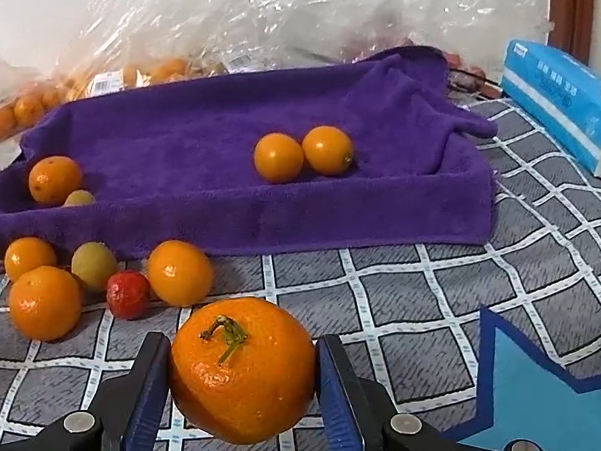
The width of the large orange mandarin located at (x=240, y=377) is 3.8 cm.
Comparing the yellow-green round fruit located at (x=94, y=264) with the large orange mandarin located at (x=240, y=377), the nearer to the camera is the large orange mandarin.
